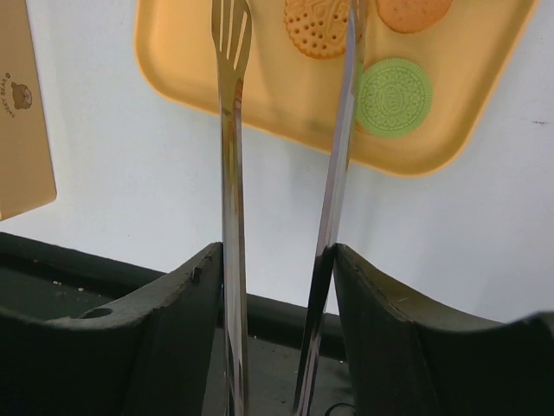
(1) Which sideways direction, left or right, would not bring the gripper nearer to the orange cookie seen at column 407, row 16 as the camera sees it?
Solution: left
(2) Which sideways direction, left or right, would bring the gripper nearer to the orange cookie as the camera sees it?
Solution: right
